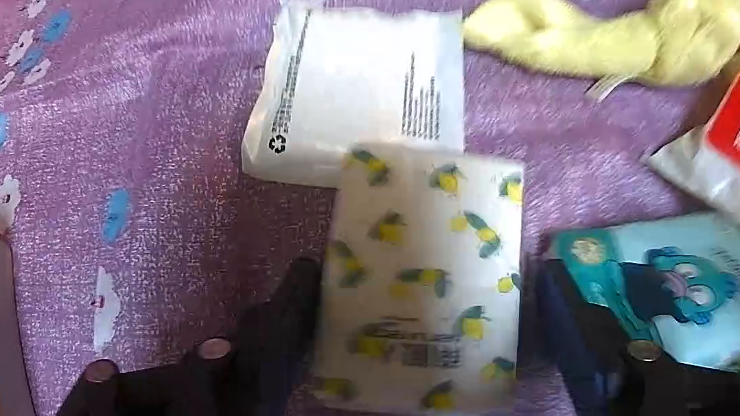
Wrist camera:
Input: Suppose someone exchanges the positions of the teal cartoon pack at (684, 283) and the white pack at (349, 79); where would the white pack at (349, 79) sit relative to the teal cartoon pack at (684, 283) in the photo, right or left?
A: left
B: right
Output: B
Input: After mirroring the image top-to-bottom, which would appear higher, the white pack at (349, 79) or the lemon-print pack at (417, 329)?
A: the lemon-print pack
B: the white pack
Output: A
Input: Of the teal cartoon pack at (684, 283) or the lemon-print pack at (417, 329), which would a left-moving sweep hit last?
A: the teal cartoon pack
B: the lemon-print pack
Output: B
